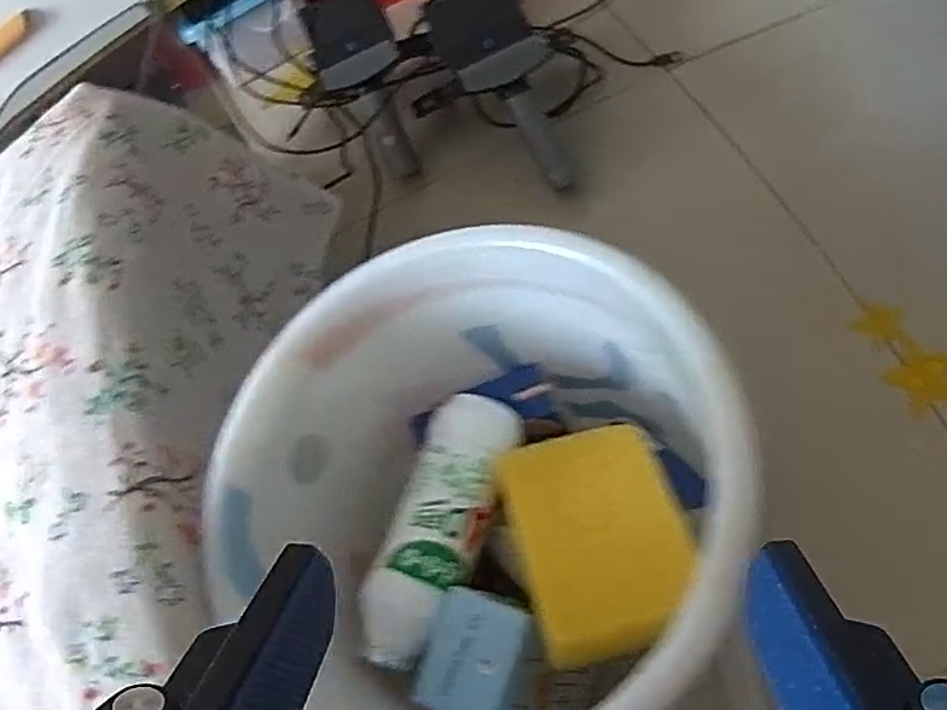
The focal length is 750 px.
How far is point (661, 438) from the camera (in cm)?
31.9
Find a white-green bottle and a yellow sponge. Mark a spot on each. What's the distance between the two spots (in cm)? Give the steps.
White-green bottle: at (436, 530), depth ≈ 28.3 cm
Yellow sponge: at (599, 542), depth ≈ 26.3 cm
Gap across the image ≈ 6.2 cm
Depth gap = 28.3 − 26.3 = 2.0 cm
Distance = √(gap across the image² + depth gap²) = √(6.2² + 2.0²) = 6.5 cm
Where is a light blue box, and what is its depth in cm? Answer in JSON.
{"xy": [472, 657], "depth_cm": 25.8}
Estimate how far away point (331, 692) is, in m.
0.232
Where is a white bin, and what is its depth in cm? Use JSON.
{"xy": [285, 385], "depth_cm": 27.1}
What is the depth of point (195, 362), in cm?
32.0
